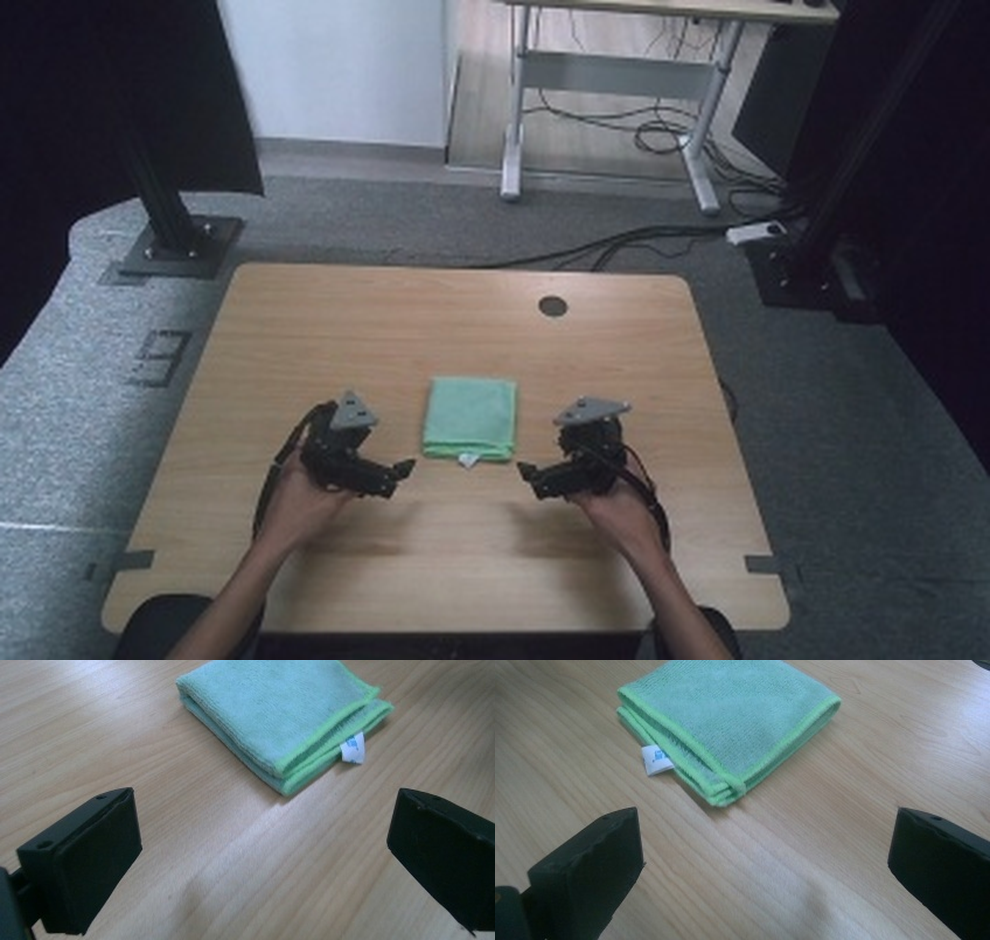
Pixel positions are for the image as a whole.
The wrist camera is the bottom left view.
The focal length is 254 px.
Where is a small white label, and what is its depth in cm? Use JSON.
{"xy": [353, 749], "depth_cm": 17.6}
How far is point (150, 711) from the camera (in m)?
0.20
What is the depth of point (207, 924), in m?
0.13
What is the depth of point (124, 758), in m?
0.18
